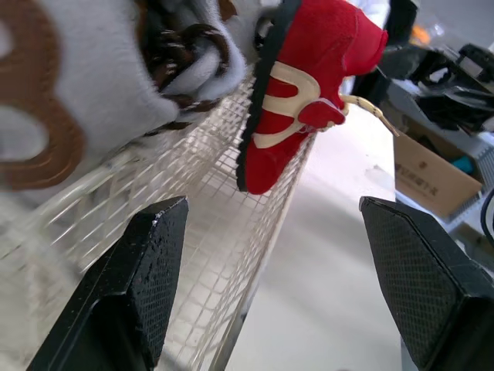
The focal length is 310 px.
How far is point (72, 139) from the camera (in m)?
0.08
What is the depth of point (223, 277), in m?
0.24
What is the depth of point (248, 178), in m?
0.25
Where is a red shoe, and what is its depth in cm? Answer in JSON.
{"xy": [332, 42], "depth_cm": 16.4}
